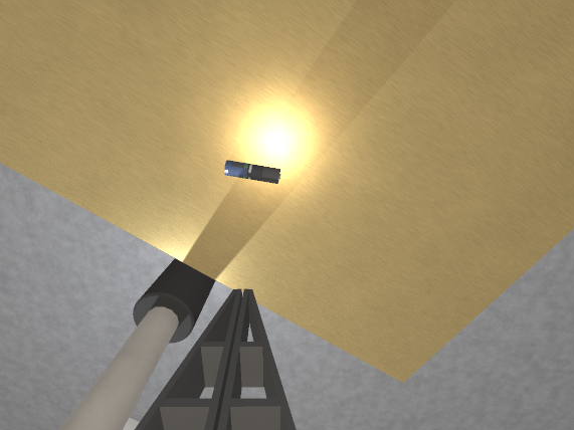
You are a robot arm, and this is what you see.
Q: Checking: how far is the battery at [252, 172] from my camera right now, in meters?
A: 0.295 m
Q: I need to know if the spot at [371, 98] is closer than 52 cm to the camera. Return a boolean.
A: True
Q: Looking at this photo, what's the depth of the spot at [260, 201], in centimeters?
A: 32.4 cm
